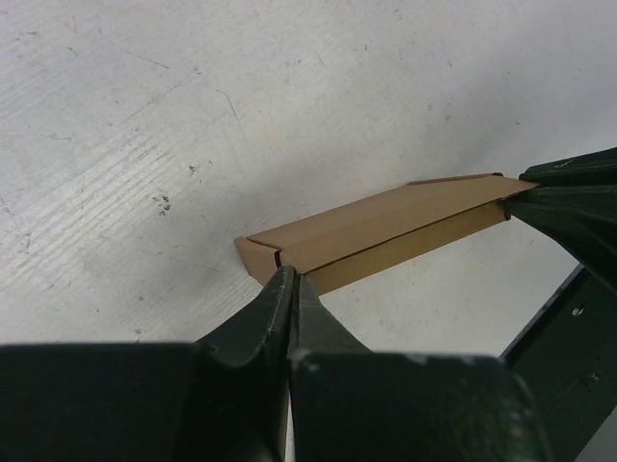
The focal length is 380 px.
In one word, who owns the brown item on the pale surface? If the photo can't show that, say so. Unknown; the photo can't show it.
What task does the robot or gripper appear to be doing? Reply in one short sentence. It appears to be handling or folding a piece of brown cardboard.
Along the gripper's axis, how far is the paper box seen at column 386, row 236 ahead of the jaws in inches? 1.0 in
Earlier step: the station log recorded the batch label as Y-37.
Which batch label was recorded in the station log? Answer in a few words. Batch label Y-37
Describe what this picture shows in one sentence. Black gripper parts are at a folded brown cardboard piece on a scuffed, pale surface.
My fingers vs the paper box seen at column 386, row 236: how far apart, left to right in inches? right: 1.6 in
